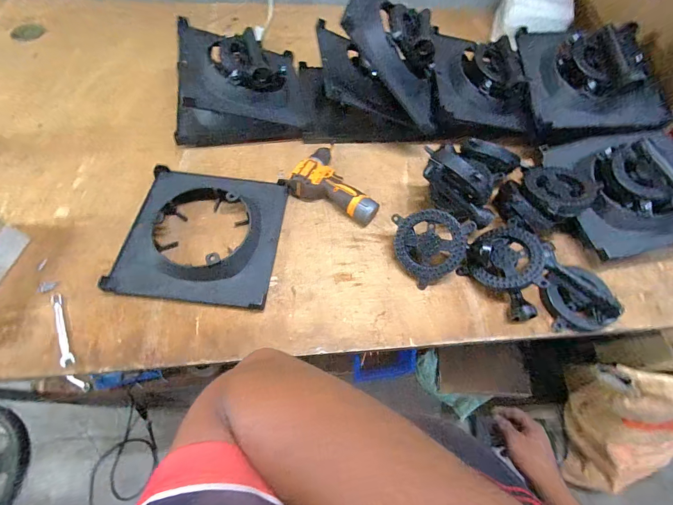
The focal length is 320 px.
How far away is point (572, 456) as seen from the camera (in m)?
1.166

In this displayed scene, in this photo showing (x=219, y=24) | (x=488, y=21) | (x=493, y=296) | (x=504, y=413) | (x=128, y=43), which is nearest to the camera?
(x=504, y=413)

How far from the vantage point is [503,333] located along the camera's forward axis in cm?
60.9

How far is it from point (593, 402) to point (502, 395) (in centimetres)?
28.7

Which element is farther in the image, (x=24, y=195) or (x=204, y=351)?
(x=24, y=195)

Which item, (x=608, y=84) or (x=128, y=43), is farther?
(x=128, y=43)

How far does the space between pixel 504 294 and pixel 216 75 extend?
75.9 centimetres

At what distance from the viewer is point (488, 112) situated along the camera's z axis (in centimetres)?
77.6

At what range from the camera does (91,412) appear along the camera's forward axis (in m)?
1.178

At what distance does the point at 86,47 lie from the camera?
2.973 ft

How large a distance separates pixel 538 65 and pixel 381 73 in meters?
0.442

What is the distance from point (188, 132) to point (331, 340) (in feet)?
1.952

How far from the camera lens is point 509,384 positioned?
3.725ft

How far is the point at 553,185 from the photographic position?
2.261 feet

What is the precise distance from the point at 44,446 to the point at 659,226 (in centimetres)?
186.8

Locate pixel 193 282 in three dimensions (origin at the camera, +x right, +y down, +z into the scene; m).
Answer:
(-0.263, 0.056, 0.585)

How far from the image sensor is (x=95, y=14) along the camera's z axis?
94.3cm

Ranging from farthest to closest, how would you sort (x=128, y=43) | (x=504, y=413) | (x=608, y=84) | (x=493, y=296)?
(x=128, y=43)
(x=608, y=84)
(x=493, y=296)
(x=504, y=413)

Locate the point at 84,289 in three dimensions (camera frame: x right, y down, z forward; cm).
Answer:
(-46.4, 6.8, 58.5)

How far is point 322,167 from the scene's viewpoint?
71.7 cm

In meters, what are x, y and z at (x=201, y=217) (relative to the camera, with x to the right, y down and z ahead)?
(-0.288, -0.075, 0.676)

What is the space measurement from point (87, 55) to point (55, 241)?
0.615 metres

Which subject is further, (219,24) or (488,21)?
(488,21)
